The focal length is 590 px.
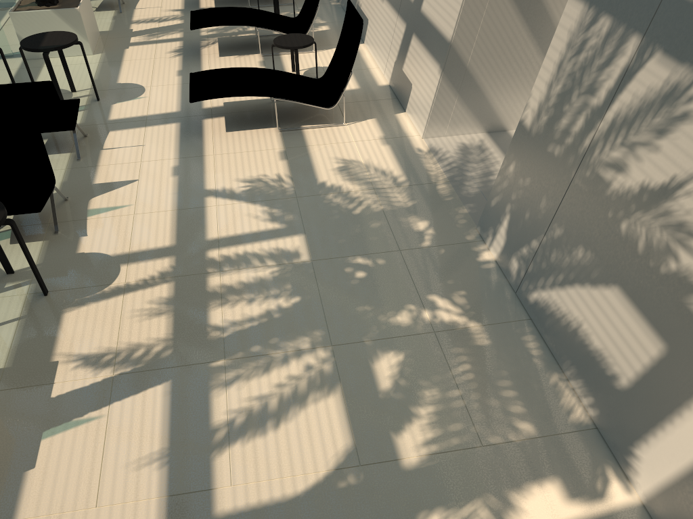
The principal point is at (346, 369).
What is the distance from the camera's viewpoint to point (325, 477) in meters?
3.73

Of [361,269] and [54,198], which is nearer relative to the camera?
[361,269]

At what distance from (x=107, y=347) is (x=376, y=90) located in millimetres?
5499

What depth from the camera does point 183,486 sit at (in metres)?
3.69

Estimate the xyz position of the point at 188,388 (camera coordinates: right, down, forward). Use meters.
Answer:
(-1.15, 0.14, 4.28)

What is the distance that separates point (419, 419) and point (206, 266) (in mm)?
2501

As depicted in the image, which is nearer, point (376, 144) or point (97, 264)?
point (97, 264)

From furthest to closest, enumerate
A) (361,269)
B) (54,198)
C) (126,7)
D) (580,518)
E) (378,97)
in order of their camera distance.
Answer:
(126,7) > (378,97) > (54,198) > (361,269) > (580,518)

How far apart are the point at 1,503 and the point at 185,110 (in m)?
5.83

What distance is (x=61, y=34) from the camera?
295 inches

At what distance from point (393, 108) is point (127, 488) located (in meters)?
6.03

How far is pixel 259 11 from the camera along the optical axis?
30.5ft

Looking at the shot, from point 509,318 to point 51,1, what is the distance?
878 cm

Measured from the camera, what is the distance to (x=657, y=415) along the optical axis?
136 inches

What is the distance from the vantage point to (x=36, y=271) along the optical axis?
487 centimetres

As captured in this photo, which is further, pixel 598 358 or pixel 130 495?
pixel 598 358

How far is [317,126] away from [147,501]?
5.30 metres

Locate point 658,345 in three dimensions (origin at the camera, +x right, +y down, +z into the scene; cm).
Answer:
(183, -14, 346)

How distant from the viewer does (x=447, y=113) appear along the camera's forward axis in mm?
6844

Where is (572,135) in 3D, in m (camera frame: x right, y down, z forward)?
(1.64, -1.70, 4.28)

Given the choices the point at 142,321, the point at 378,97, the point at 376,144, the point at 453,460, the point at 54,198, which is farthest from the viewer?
the point at 378,97

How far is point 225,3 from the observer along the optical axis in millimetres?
11008

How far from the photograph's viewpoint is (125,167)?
661 cm
